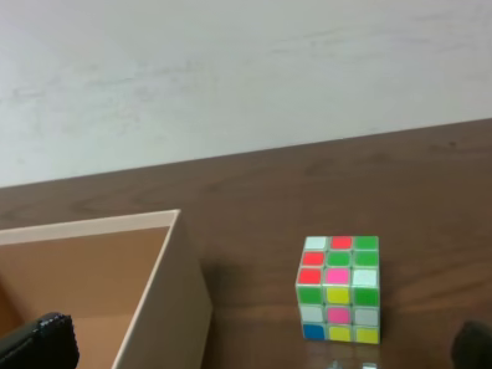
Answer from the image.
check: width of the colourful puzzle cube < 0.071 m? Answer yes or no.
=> yes
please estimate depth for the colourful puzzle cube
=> 0.28 m
